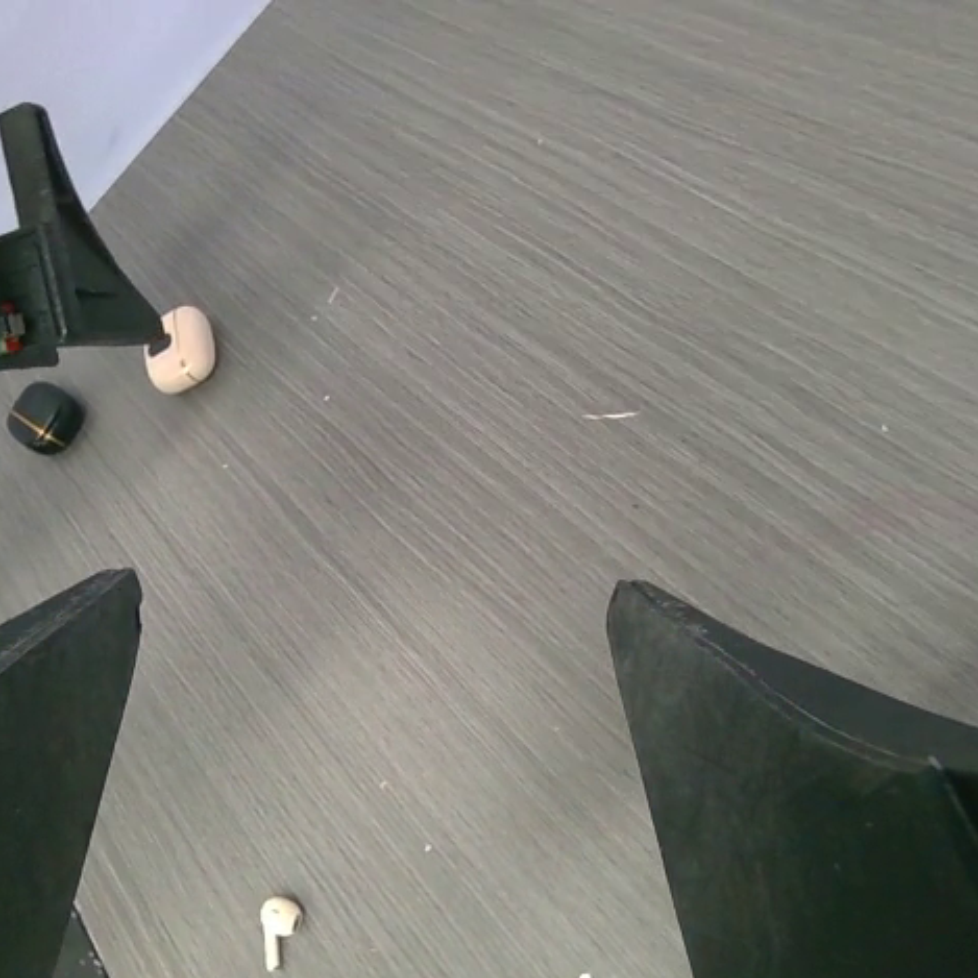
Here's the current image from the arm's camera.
How far does the small black case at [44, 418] sit from the gripper fingertips?

43.8 cm.

